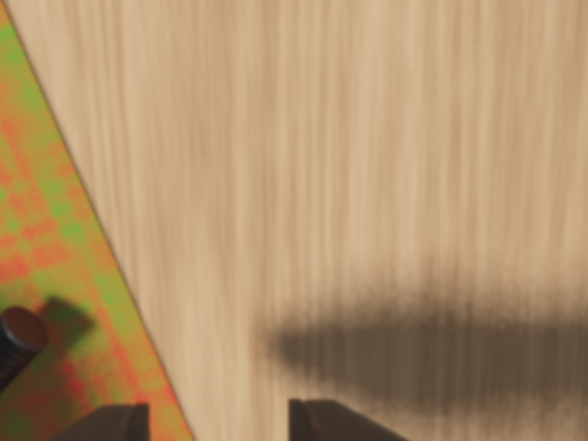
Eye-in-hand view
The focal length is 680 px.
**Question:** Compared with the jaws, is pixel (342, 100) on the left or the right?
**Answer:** right

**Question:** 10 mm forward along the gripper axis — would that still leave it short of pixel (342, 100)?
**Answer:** Yes.

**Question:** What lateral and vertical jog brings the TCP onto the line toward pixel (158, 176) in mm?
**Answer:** 13 left and 37 up

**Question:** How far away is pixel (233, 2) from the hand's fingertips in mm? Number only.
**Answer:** 79

